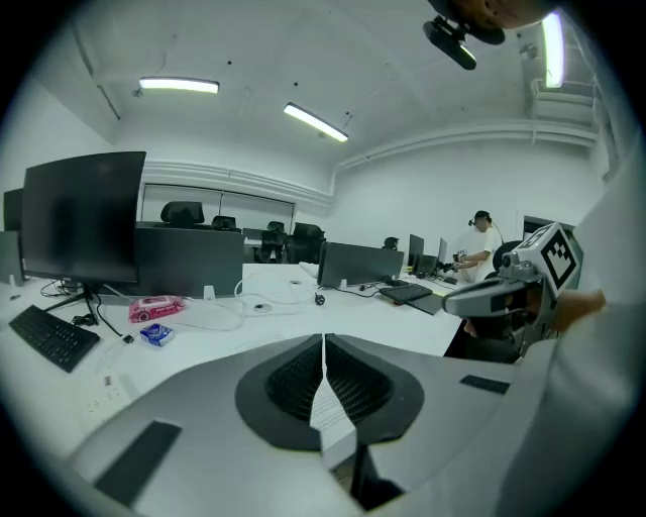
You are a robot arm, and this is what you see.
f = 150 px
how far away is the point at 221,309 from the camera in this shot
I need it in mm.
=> 448 mm
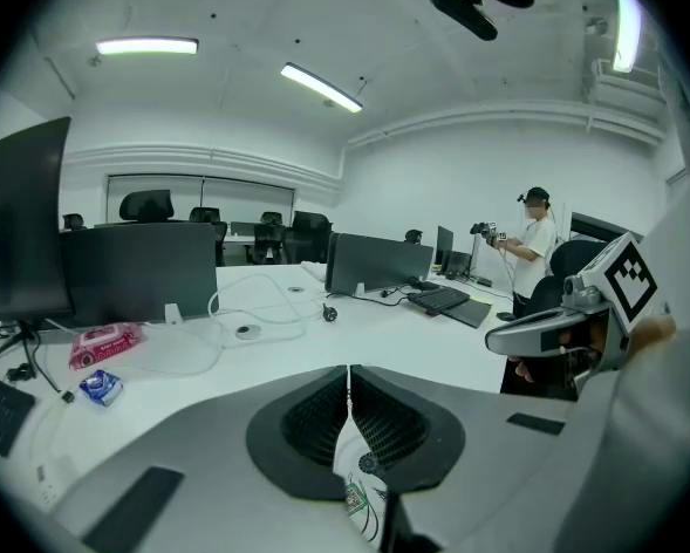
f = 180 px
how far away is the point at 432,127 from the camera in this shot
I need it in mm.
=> 2170 mm
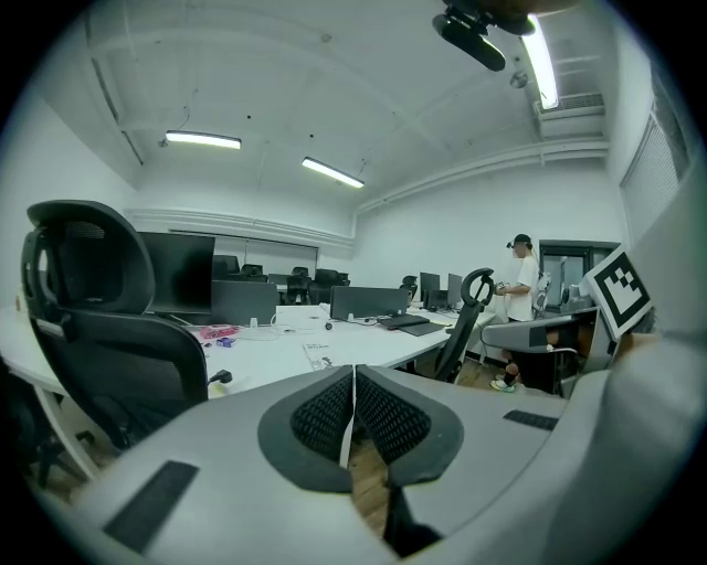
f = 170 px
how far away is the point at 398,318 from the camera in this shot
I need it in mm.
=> 1198 mm
